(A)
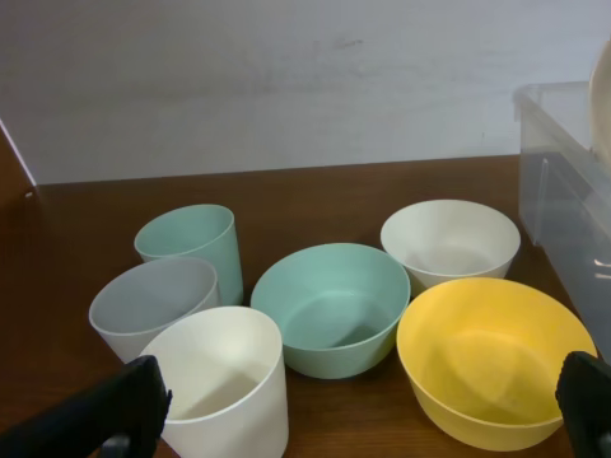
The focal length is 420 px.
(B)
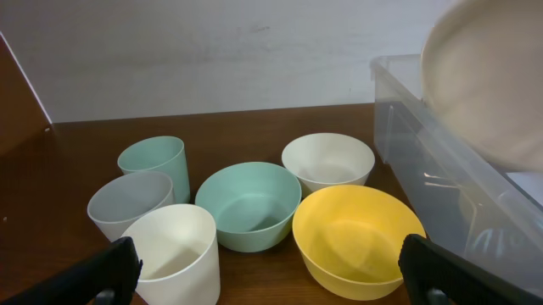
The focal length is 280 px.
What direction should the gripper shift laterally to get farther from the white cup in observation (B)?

Right.

